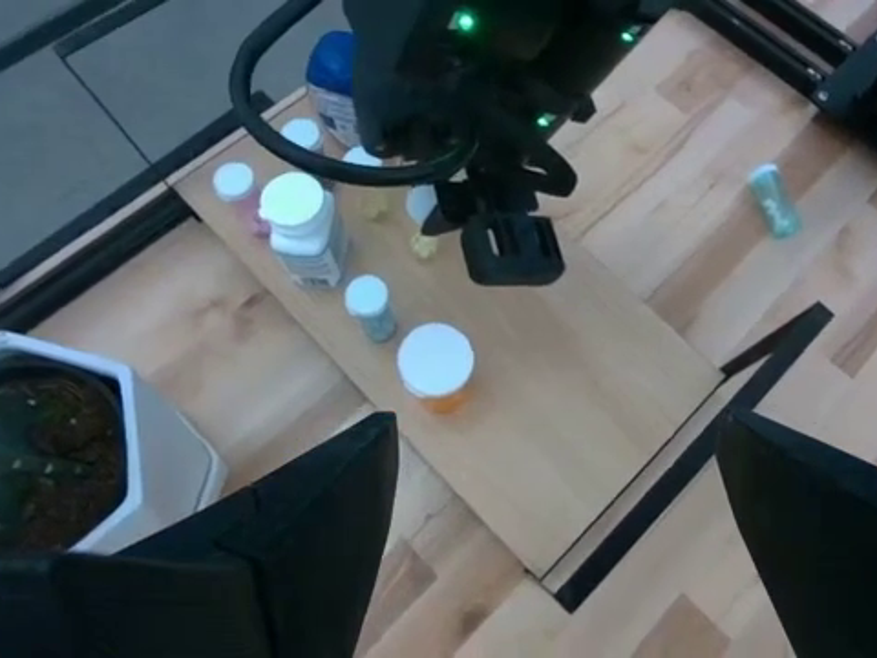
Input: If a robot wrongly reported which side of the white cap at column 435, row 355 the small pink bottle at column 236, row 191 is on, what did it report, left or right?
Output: right
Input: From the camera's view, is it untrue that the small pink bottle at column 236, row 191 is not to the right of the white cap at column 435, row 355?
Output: no
